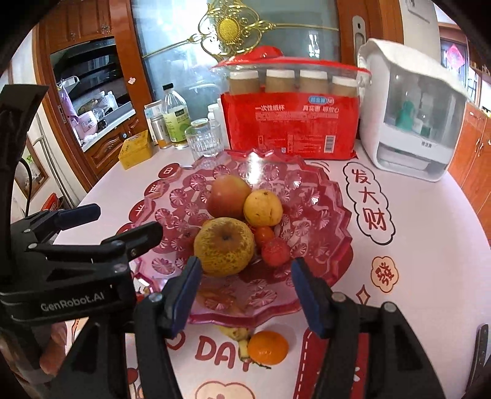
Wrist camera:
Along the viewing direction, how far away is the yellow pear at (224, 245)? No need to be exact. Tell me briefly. Somewhere near 191 mm.
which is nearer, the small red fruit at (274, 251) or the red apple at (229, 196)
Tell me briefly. Should be the small red fruit.
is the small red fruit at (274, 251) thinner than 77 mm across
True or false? True.
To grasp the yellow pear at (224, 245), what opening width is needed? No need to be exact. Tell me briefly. That'd be about 68 mm.
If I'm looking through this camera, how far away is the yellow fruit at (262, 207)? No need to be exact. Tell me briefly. Approximately 241 mm.
